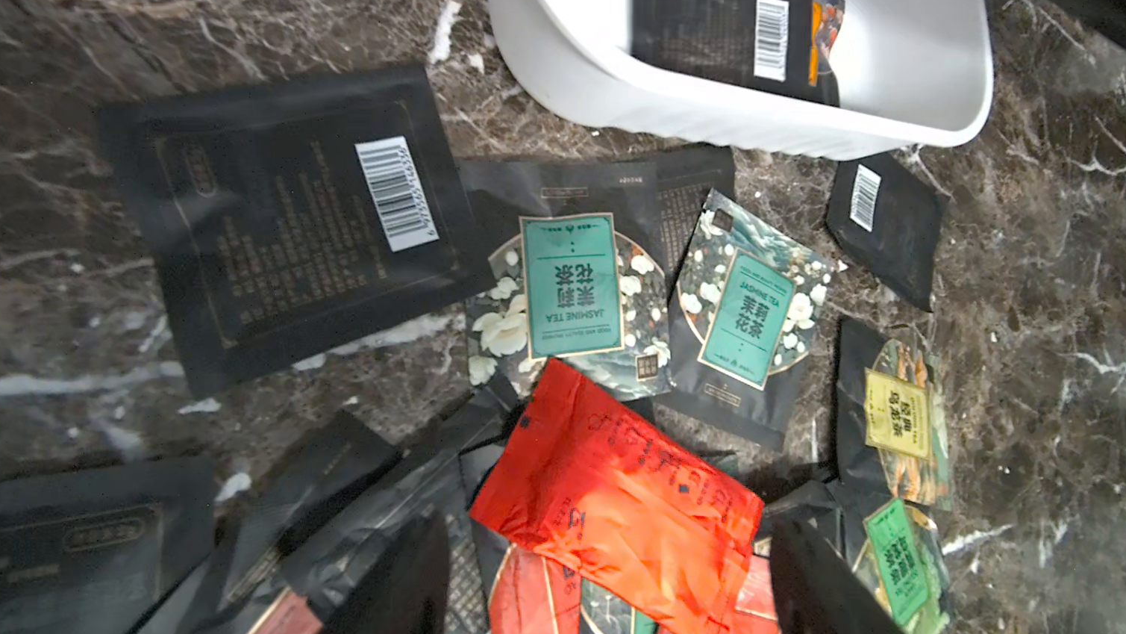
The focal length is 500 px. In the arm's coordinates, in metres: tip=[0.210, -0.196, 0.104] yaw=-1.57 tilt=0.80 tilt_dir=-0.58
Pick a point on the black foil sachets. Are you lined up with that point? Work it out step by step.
Black foil sachets: pixel (34, 583)
Going straight down, the gripper lands at: (498, 464)
Offset right in the image: about -0.107 m
Offset up in the image: about -0.015 m
Image right, in the arm's axes = (cos(yaw), sin(yaw)) = (cos(-1.57), sin(-1.57)) = (0.001, -1.000)
Image up, in the arm's axes = (-sin(yaw), cos(yaw)) = (1.000, 0.001)
Move = offset right * image right + offset up * image up = -0.107 * (0.001, -1.000) + (-0.015) * (1.000, 0.001) = (-0.015, 0.107) m
Target = tip + move = (0.210, -0.196) + (-0.015, 0.107) = (0.195, -0.089) m
Distance to move = sqrt((-0.015)^2 + 0.107^2) = 0.108 m
Lined up (within 0.02 m)? 0.108 >= 0.02, so no
